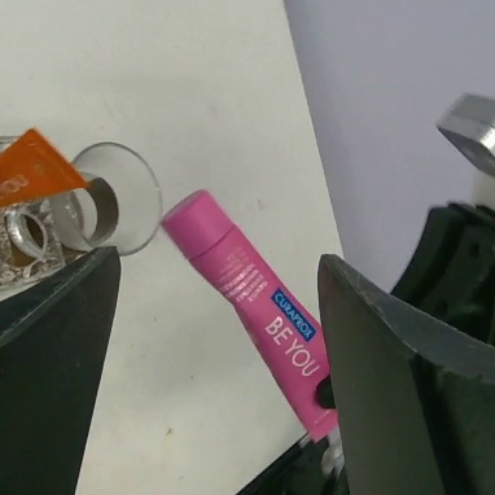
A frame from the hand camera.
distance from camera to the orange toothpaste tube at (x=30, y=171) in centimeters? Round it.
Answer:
I'd say 30cm.
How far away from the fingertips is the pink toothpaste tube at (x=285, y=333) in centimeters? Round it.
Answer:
Around 11cm to the pink toothpaste tube at (x=285, y=333).
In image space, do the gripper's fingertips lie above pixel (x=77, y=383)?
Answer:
Yes.
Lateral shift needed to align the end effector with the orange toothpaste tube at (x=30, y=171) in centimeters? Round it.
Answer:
About 12cm left, I think.
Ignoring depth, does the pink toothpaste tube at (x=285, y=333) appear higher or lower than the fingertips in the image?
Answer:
The pink toothpaste tube at (x=285, y=333) is lower in the image.
